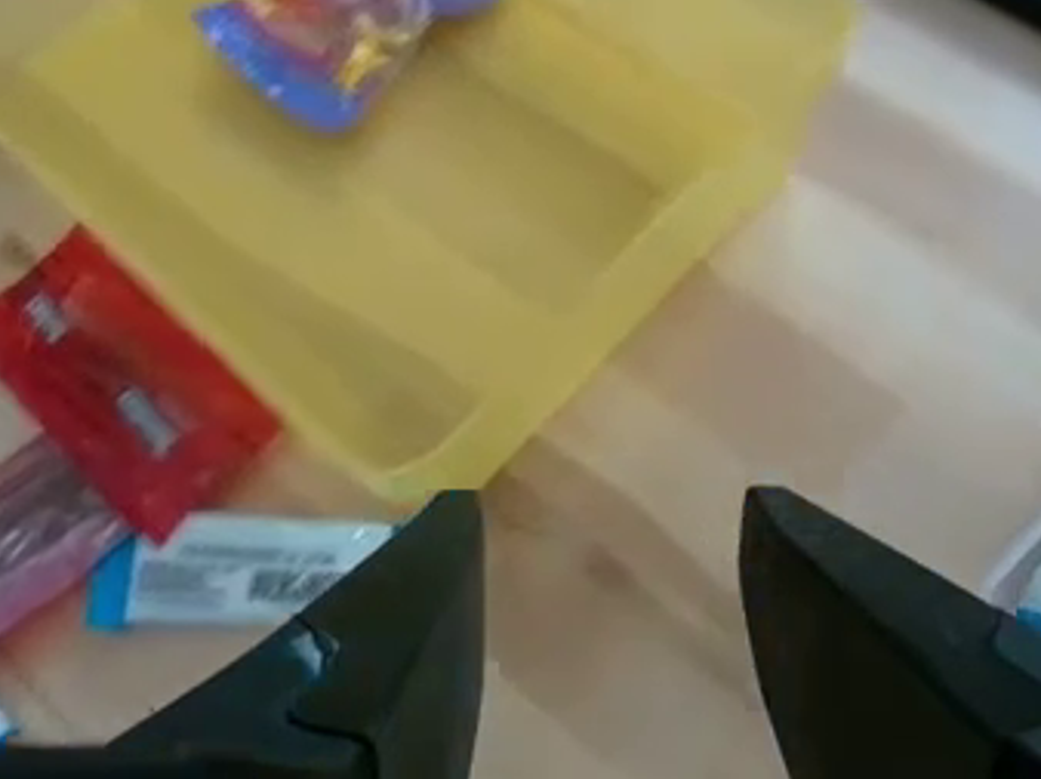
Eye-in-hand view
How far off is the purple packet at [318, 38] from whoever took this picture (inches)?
about 13.1 in
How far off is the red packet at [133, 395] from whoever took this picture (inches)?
about 11.3 in
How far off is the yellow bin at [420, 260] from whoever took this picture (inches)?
about 12.4 in
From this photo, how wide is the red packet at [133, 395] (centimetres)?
about 4.7 cm
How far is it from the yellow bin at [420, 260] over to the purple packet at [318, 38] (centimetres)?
about 8.6 cm
